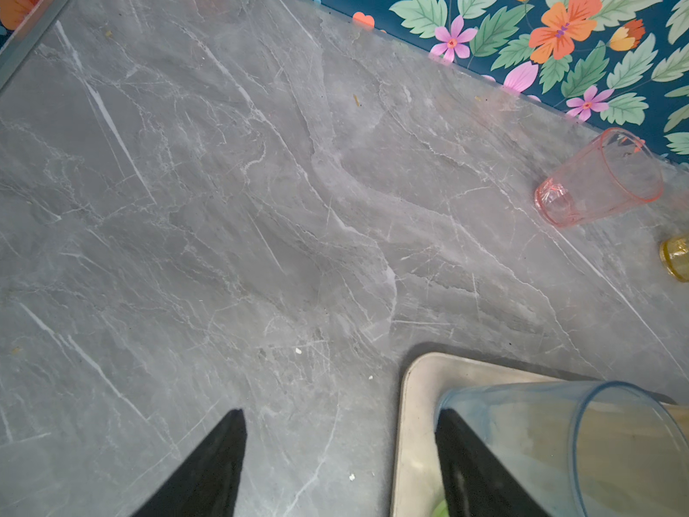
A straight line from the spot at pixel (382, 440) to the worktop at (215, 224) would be 23.5 cm long.
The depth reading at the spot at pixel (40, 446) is 19.6 cm.
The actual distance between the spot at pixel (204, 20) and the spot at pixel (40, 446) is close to 40.1 cm.
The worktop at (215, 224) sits 26.9 cm from the camera.
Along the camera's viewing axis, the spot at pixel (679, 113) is 45.7 cm out.
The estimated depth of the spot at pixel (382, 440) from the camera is 25.1 cm.
